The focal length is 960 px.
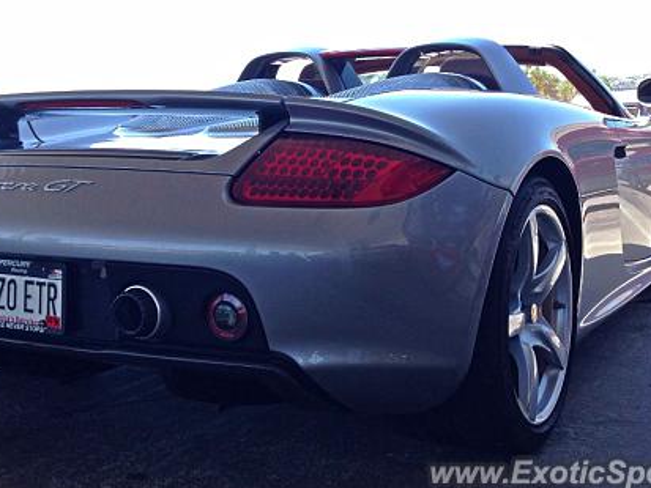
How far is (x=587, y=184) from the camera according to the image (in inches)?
115

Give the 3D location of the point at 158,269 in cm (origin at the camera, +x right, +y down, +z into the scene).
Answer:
(-37, 6, 210)

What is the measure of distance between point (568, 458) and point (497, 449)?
0.73 feet

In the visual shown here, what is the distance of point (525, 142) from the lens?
2474 mm

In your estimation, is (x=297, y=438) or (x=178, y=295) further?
(x=297, y=438)

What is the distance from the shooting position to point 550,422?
2667 mm

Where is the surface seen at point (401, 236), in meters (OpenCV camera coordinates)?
(0.16, -0.02, 2.04)

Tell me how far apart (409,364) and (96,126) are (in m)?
1.33

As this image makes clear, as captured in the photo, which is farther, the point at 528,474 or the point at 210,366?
the point at 528,474

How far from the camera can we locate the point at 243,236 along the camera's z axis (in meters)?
2.04

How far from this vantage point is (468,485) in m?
2.40

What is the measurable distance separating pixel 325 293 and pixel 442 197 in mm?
341

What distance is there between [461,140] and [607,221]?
1131 millimetres

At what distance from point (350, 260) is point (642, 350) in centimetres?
209

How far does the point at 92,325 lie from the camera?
2.21 m

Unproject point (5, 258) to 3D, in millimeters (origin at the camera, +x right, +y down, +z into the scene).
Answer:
(-760, 36, 2254)

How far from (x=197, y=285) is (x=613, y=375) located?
6.06 feet

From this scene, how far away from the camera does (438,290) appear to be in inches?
82.7

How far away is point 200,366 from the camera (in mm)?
2068

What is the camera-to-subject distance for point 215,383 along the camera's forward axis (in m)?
2.17

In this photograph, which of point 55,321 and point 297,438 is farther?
point 297,438
